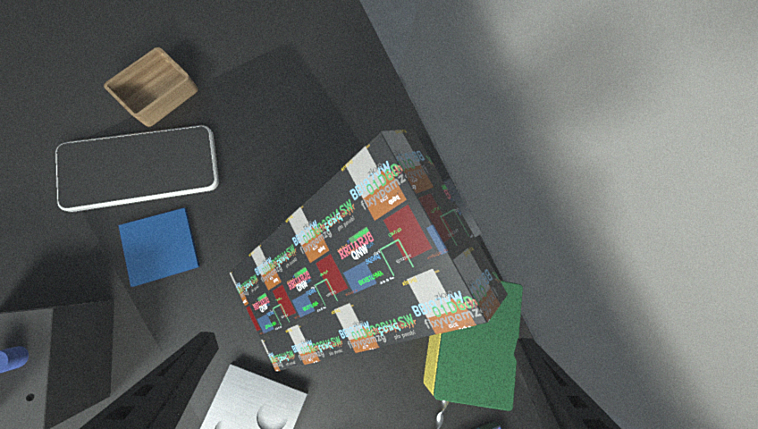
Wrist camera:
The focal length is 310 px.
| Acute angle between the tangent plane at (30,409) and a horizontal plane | 0 degrees |
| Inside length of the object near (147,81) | 6 cm |
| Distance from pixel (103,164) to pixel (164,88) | 10 cm |
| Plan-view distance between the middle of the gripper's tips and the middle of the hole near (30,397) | 23 cm |
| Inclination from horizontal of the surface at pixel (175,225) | 0 degrees |
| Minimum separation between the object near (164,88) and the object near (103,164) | 1 cm |
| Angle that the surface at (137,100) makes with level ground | 0 degrees |
